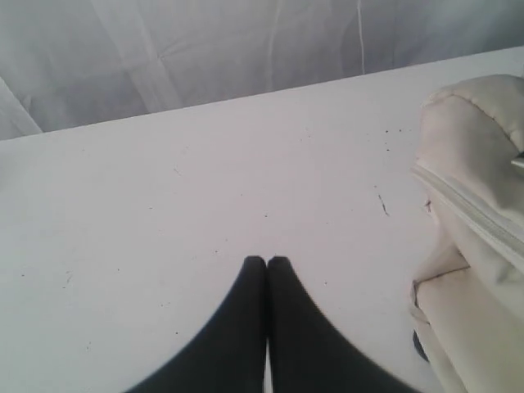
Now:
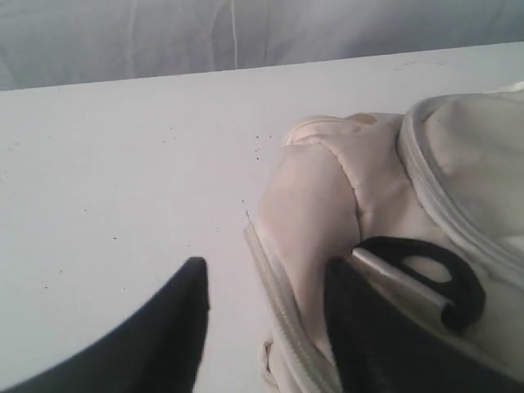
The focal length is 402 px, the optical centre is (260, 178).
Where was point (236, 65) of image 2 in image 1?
[363, 72]
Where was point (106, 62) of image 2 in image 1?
[250, 81]
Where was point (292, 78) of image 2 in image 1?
[421, 78]
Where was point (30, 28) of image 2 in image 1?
[195, 57]
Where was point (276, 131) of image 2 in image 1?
[405, 126]
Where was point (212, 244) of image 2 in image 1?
[347, 222]
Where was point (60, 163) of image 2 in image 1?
[219, 160]
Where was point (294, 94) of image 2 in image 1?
[423, 92]
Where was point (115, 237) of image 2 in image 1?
[264, 215]
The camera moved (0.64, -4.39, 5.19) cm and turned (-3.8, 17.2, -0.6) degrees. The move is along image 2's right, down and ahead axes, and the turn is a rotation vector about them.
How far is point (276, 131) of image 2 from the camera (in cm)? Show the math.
Same point in image 1: (405, 126)
Lens distortion: small
Corrected for the turn = (405, 126) rotated by (3.8, -17.2, 0.6) degrees = (280, 103)
Shift in y = 103 - 131 = -28 px
Pixels from centre = 103 - 178 = -75 px
Depth = (focal length · move down - pixels from centre · move ahead) / shift = (402 · (-4.39) - (-75) · 5.19) / (-28) = (-1764.78 - (-389.25)) / (-28) = -1375.53 / (-28) = 49.1 cm
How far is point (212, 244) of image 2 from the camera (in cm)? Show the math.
Same point in image 1: (347, 222)
Lens distortion: small
Corrected for the turn = (347, 222) rotated by (3.8, -17.2, 0.6) degrees = (224, 195)
Shift in y = 195 - 244 = -49 px
Pixels from centre = 195 - 178 = 17 px
Depth = (focal length · move down - pixels from centre · move ahead) / shift = (402 · (-4.39) - 17 · 5.19) / (-49) = (-1764.78 - 88.23) / (-49) = -1853.01 / (-49) = 37.8 cm
